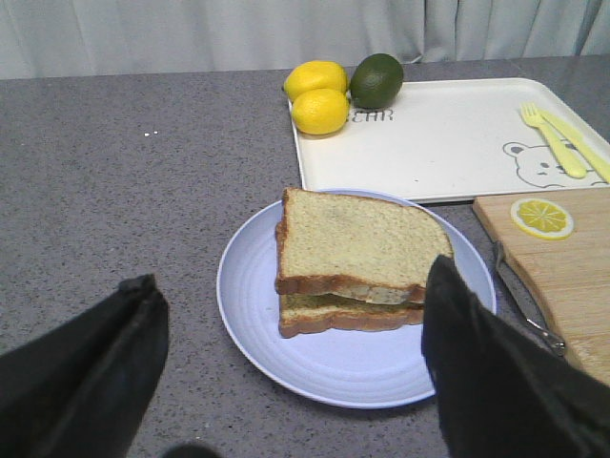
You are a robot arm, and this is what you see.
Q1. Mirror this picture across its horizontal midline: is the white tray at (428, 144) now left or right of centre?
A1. Right

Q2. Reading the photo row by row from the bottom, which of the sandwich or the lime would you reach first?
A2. The sandwich

